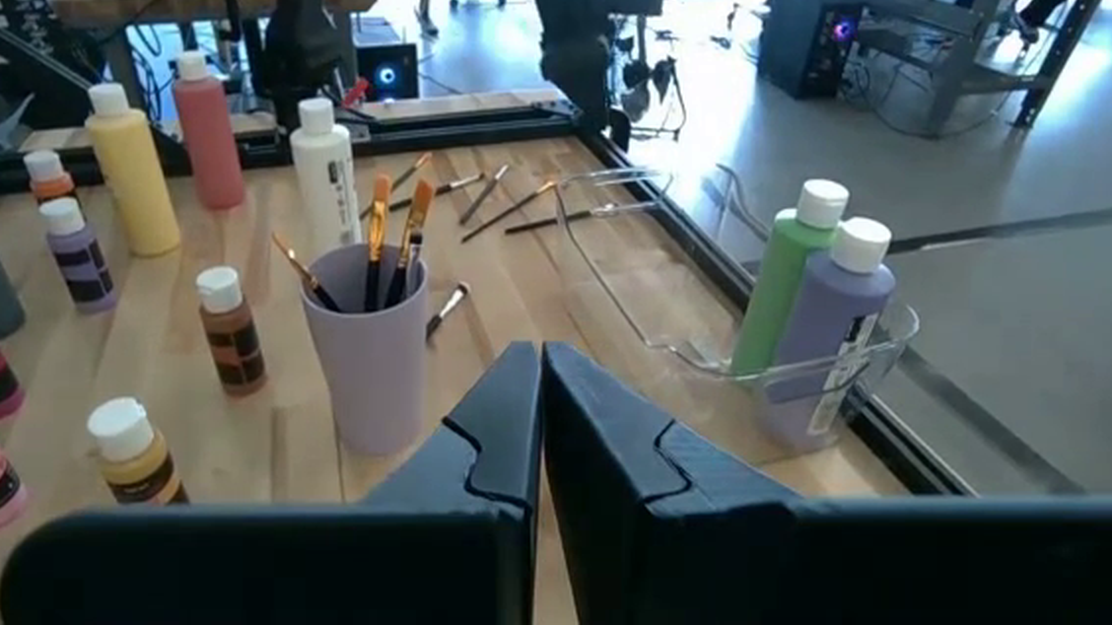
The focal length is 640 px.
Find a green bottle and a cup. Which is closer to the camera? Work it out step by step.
Green bottle: pixel (803, 229), depth ≈ 41.2 cm
Cup: pixel (369, 342), depth ≈ 36.9 cm
Depths: 36.9 < 41.2
Closer to the camera: cup
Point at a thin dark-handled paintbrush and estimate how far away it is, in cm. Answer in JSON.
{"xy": [422, 198], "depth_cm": 38.9}
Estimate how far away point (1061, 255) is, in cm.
216.5
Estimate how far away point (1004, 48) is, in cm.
304.6
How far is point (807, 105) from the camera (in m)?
3.278
